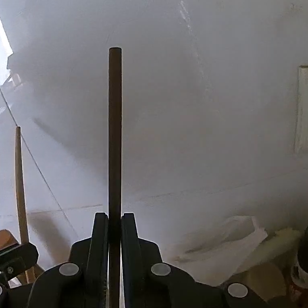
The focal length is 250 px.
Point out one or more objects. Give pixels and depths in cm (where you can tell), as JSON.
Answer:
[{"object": "dark brown chopstick", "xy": [115, 133], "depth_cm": 10.4}, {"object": "bamboo chopstick", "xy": [20, 189]}, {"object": "plastic bag", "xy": [224, 241], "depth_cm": 27.4}]

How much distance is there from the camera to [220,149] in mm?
230

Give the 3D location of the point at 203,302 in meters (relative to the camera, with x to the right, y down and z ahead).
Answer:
(0.017, 0.046, 0.068)

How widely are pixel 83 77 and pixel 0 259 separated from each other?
15.0 cm

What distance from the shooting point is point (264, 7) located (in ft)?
0.531

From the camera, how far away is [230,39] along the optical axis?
177 mm

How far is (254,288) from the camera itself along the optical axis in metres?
0.257

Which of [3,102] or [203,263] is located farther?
[203,263]

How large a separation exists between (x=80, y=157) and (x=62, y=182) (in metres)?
0.039

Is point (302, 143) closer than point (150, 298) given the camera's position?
No

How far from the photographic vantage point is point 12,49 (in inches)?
6.74

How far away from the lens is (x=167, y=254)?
0.997ft

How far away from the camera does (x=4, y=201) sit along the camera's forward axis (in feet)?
0.854

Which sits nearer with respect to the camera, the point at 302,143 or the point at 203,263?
the point at 302,143

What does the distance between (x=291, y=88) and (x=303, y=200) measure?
147mm

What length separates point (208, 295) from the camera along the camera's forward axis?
0.232 feet

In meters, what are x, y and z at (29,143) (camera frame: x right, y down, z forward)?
(-0.119, -0.010, 0.219)

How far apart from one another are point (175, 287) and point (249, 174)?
0.200 meters
